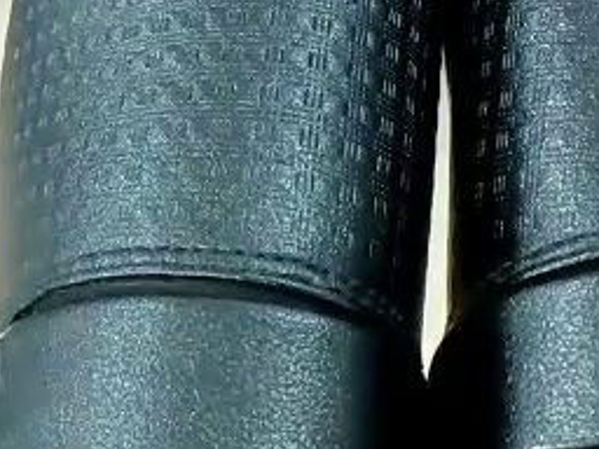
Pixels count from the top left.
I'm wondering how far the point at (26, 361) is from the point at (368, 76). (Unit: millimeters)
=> 58 millimeters
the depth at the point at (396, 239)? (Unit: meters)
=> 0.111 meters
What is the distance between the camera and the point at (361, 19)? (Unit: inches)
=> 4.4 inches
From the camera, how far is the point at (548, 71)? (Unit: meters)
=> 0.108 meters
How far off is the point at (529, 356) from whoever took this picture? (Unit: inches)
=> 3.8 inches
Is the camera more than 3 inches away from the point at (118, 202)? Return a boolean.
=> True
